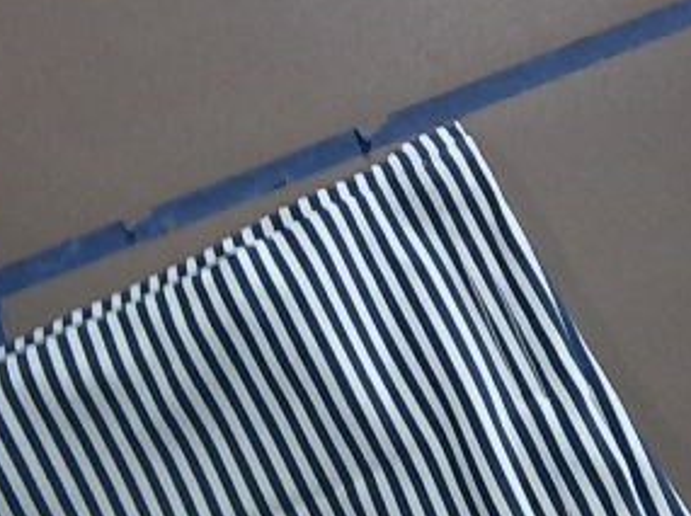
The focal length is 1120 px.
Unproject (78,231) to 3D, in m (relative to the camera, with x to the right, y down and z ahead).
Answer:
(-0.083, -0.008, 0.358)

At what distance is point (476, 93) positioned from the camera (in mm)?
357

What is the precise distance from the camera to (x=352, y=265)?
1.078ft

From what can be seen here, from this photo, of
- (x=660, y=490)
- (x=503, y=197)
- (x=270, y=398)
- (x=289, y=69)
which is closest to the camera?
(x=660, y=490)

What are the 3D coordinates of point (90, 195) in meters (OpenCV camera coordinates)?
(-0.080, -0.019, 0.362)

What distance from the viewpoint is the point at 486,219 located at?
33.4 centimetres

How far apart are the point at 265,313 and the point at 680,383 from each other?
0.12 metres

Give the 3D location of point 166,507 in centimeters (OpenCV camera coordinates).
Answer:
(-5.1, 7.1, 31.8)

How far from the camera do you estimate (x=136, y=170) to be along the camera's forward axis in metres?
0.36

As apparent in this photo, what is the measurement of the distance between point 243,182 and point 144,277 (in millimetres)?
42

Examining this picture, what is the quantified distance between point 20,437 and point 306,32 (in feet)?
0.51

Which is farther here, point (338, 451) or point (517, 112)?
point (517, 112)

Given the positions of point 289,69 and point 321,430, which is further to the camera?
point 289,69

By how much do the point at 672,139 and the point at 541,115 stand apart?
4.1 cm

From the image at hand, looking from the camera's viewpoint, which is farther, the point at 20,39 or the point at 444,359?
the point at 20,39

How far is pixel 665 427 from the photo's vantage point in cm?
31.5

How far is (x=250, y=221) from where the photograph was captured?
351 mm

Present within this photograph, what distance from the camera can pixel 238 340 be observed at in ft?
1.07

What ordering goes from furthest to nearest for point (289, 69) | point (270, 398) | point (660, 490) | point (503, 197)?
point (289, 69)
point (503, 197)
point (270, 398)
point (660, 490)

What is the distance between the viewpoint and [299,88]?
366 mm

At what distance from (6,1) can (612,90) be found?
203mm

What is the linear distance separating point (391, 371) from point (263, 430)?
40 millimetres

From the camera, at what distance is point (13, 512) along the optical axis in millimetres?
322
